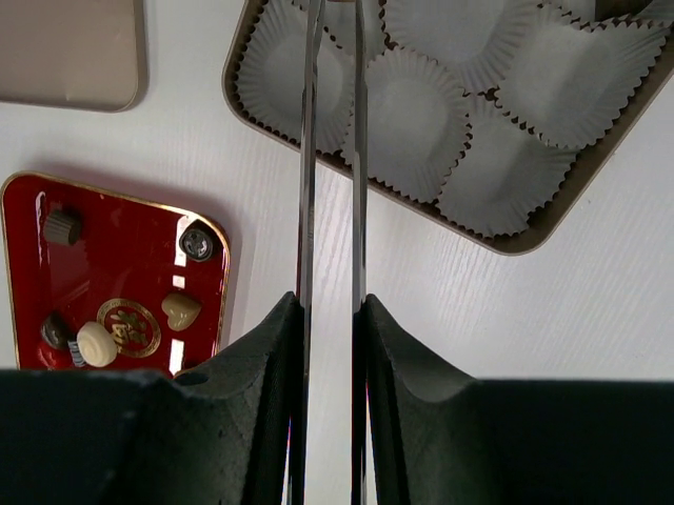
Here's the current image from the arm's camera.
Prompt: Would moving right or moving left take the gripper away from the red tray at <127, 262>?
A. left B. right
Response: B

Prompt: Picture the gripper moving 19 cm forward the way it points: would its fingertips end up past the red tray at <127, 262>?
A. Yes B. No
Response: A

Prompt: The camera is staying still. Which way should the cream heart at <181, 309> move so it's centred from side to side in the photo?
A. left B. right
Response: B

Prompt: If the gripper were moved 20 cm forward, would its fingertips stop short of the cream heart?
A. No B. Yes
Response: A

